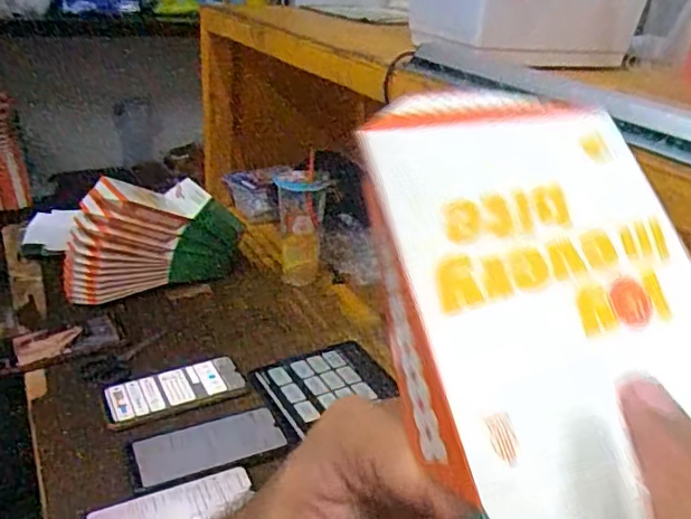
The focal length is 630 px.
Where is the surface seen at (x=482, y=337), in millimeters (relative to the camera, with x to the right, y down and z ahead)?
(39, 22, 177)

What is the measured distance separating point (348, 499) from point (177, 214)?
828 millimetres

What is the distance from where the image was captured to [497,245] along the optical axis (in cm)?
18.6

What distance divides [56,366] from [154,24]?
1205mm

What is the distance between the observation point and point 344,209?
1137mm

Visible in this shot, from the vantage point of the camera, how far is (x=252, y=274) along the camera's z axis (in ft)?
3.471

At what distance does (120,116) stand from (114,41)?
0.215 meters

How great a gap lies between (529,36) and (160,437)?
600 millimetres

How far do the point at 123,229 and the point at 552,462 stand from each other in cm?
85.0

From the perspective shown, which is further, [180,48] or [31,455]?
[180,48]

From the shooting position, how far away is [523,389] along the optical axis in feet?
0.581

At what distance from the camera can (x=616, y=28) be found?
0.694m

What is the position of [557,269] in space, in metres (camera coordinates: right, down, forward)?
(0.064, 0.003, 0.191)

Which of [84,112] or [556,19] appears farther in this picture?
[84,112]

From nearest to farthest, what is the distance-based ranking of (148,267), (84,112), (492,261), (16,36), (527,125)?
(492,261) < (527,125) < (148,267) < (16,36) < (84,112)

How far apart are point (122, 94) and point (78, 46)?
15.7 centimetres

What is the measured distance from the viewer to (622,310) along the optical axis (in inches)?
7.64

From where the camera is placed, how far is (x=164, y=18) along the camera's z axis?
171.0 cm

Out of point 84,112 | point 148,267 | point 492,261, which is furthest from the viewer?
point 84,112

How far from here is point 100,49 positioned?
1.597 meters

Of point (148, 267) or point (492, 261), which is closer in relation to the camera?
point (492, 261)

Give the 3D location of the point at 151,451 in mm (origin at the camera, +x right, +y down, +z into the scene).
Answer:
(-212, 210, 689)

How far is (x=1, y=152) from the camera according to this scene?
1.640m
